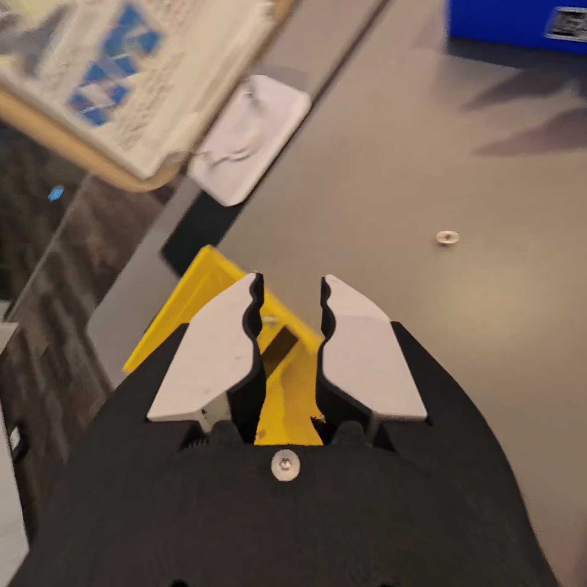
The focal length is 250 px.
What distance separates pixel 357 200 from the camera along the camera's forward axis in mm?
350

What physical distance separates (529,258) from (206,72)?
0.41 m

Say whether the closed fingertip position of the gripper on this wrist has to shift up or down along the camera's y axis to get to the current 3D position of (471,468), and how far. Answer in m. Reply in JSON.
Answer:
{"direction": "down", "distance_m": 0.047}

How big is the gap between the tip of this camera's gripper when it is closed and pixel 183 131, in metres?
0.28

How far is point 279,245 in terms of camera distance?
1.283 feet

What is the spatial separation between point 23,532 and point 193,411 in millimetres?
2901

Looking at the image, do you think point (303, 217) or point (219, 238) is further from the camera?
point (219, 238)

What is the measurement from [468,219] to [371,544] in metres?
0.34

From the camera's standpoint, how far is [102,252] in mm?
1919

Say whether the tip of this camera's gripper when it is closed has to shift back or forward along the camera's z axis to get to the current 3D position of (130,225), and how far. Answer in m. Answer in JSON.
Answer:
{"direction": "forward", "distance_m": 1.666}

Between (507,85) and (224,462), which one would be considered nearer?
(224,462)

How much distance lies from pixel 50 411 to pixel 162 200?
1.83m

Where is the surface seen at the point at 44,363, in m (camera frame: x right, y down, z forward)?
(-2.068, 0.582, 2.042)

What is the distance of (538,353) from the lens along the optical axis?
0.25 m

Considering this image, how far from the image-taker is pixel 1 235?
285.4 centimetres

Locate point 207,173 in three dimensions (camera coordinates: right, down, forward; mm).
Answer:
(-167, -233, 478)

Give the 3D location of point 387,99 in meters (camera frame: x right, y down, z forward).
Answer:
(0.134, -0.277, 0.352)

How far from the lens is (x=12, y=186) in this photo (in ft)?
9.68

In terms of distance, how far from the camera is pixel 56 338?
2.02 m

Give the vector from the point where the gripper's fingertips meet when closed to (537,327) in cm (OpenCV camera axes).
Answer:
(24.8, 4.3, 10.6)

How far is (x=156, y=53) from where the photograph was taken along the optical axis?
0.26m

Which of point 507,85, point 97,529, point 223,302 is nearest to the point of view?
point 97,529

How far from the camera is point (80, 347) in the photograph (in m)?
1.85

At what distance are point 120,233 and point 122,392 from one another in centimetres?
222.5

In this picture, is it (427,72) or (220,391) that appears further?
(427,72)

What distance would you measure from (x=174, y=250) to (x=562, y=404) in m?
0.59

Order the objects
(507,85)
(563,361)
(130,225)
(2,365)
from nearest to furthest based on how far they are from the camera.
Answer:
(563,361), (507,85), (130,225), (2,365)
